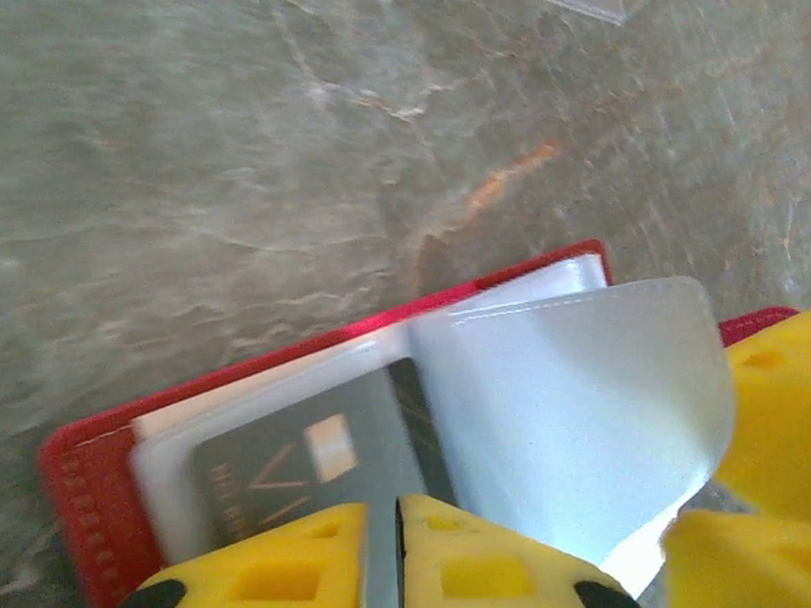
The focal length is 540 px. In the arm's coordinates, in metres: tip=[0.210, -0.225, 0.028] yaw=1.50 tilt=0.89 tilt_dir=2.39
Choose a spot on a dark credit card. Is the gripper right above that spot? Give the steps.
Dark credit card: at (287, 461)
Going straight down, the gripper lands at: (357, 520)
Offset right in the image ≈ -0.014 m
Offset up in the image ≈ 0.011 m
Image right, in the arm's axes = (cos(yaw), sin(yaw)) = (cos(1.50), sin(1.50)) = (0.071, 0.997)
Image up, in the arm's axes = (-sin(yaw), cos(yaw)) = (-0.997, 0.071)
Move = offset right · image right + offset up · image up = -0.014 · (0.071, 0.997) + 0.011 · (-0.997, 0.071) = (-0.012, -0.013) m
Target = tip + move = (0.210, -0.225) + (-0.012, -0.013) = (0.198, -0.238) m
Length of the move = √((-0.012)² + (-0.013)²) = 0.018 m
Lined up (within 0.02 m)? 0.018 < 0.02, so yes
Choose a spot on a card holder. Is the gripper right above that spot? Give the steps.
Card holder: at (89, 475)
Going straight down, the gripper lands at: (357, 520)
Offset right in the image ≈ -0.045 m
Offset up in the image ≈ 0.010 m
Image right, in the arm's axes = (cos(yaw), sin(yaw)) = (cos(1.50), sin(1.50)) = (0.071, 0.997)
Image up, in the arm's axes = (-sin(yaw), cos(yaw)) = (-0.997, 0.071)
Move = offset right · image right + offset up · image up = -0.045 · (0.071, 0.997) + 0.010 · (-0.997, 0.071) = (-0.013, -0.044) m
Target = tip + move = (0.210, -0.225) + (-0.013, -0.044) = (0.197, -0.269) m
Length of the move = √((-0.013)² + (-0.044)²) = 0.046 m
Lined up (within 0.02 m)? 0.046 ≥ 0.02, so no
